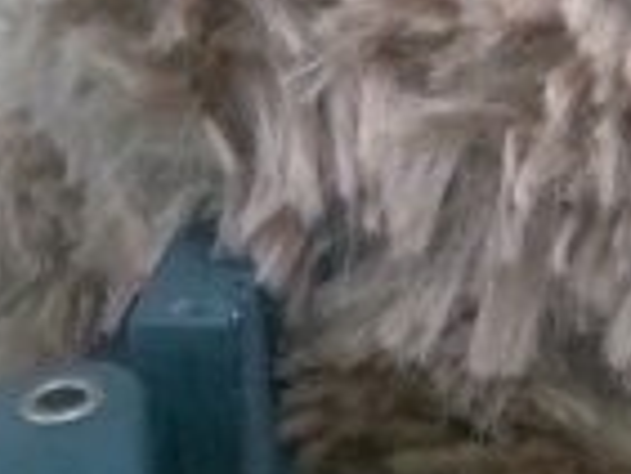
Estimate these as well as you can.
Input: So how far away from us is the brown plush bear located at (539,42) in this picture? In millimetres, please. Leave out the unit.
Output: 81
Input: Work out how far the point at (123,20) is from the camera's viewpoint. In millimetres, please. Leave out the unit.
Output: 90
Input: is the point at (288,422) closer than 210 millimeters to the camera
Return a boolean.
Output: true
